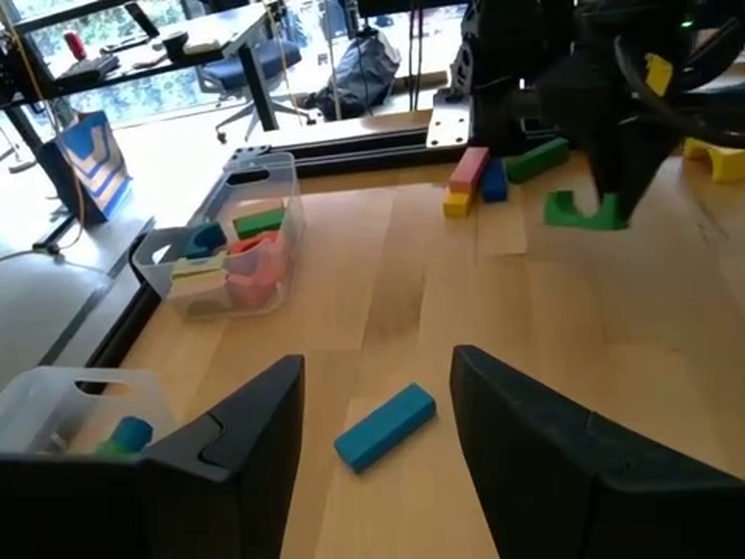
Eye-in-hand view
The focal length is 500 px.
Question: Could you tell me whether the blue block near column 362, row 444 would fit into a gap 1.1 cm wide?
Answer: no

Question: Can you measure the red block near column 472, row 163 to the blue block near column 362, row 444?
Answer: roughly 35.7 cm

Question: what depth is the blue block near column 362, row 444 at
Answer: roughly 34.7 cm

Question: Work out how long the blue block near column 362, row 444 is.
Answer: roughly 7.5 cm

